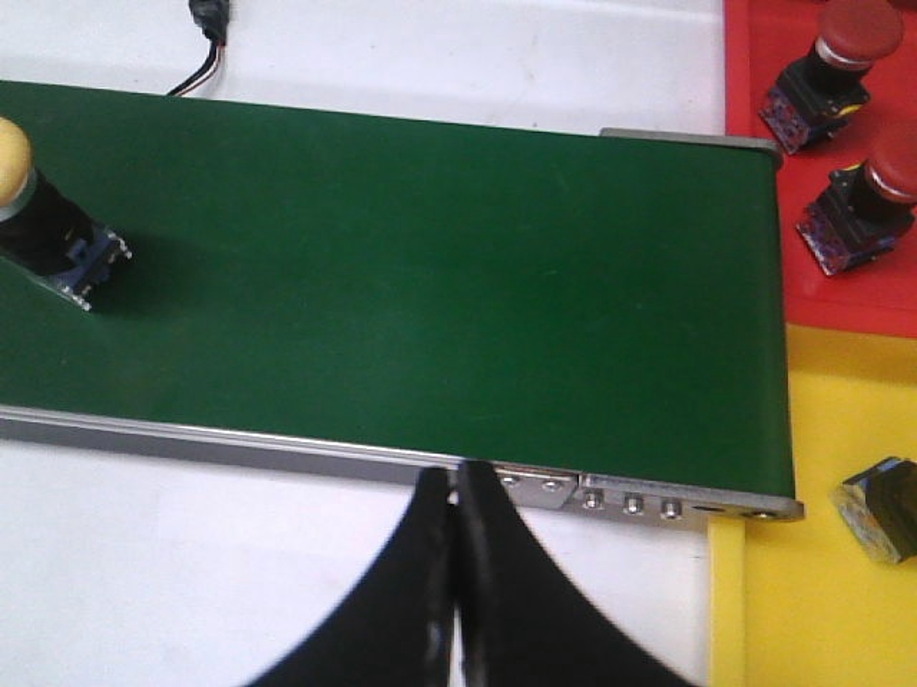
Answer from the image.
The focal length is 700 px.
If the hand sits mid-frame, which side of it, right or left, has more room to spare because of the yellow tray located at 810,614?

left

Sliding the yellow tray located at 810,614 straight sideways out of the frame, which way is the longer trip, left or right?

left

